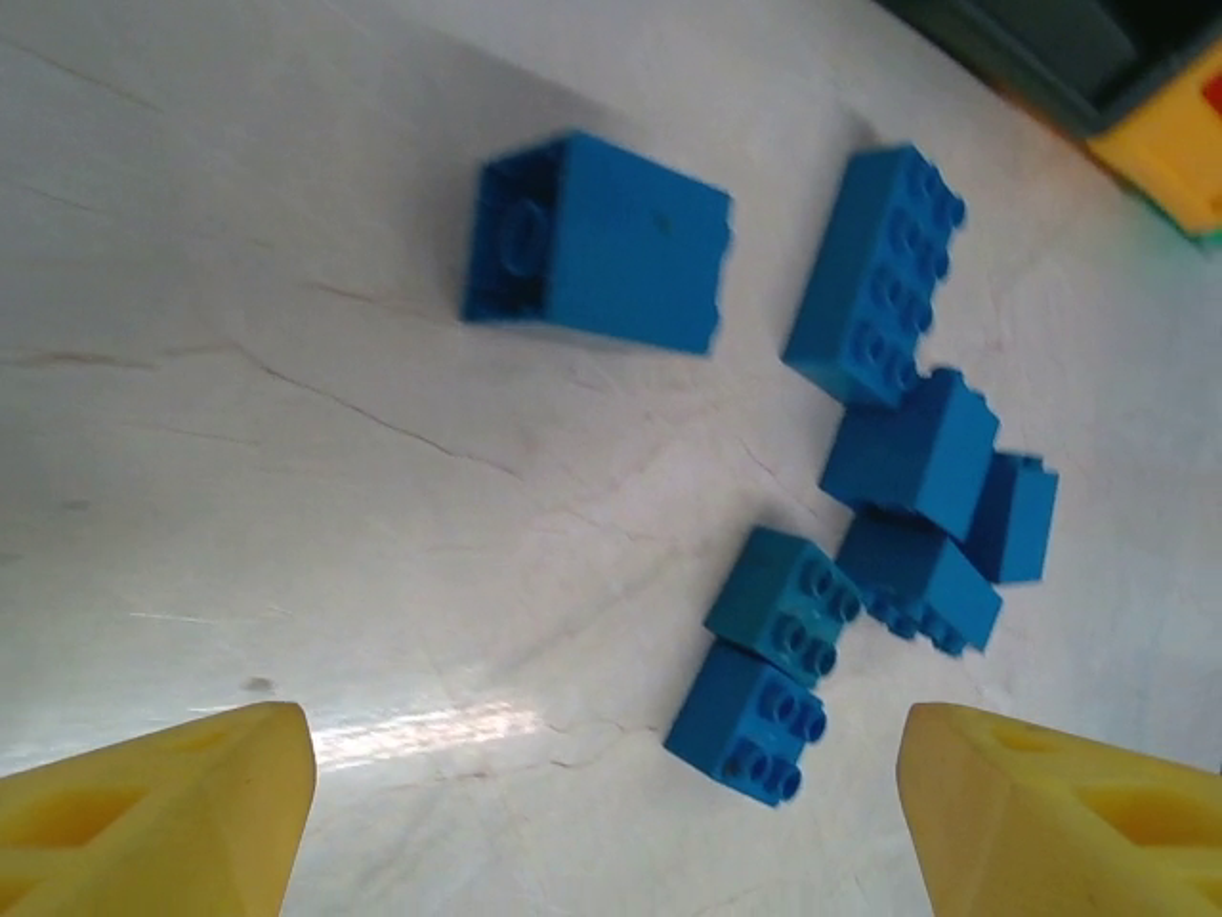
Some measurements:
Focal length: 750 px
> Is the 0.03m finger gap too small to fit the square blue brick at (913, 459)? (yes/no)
Yes
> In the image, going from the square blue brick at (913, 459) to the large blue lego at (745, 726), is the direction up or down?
Down
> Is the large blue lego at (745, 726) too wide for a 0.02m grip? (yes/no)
Yes
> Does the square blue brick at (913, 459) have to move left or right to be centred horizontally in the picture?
Left
